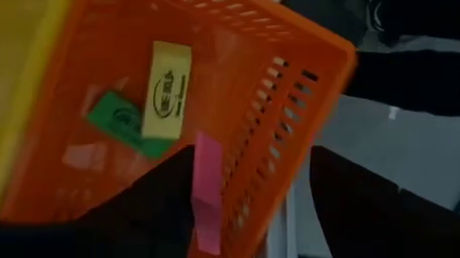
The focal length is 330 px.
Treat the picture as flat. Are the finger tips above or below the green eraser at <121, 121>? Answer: Below.
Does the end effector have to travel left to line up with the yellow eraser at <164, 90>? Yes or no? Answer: Yes.
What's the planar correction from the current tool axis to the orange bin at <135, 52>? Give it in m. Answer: left: 0.059 / up: 0.023
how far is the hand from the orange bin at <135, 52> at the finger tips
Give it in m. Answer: 0.098
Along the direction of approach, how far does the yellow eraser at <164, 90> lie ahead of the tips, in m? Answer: 0.066
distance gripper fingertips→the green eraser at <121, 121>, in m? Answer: 0.093
